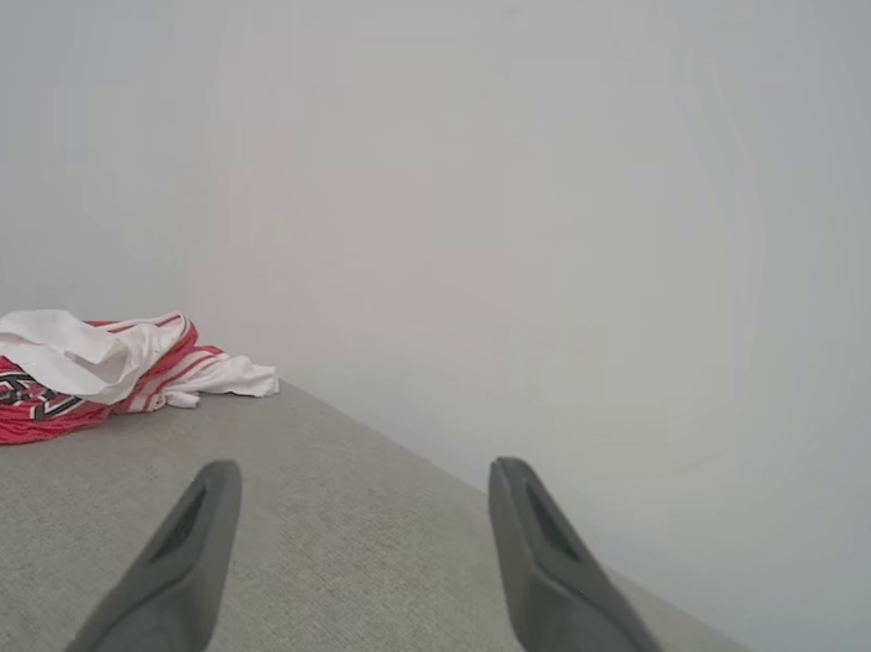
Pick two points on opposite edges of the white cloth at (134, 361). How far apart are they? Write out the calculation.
True span ≈ 23.1 cm
Edge pixels: (7, 358), (271, 366)
Apparent span = sqrt((271 - 7)^2 + (366 - 358)^2) = 264 px
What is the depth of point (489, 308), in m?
0.55
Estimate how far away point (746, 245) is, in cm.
41.7
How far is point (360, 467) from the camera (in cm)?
47.2
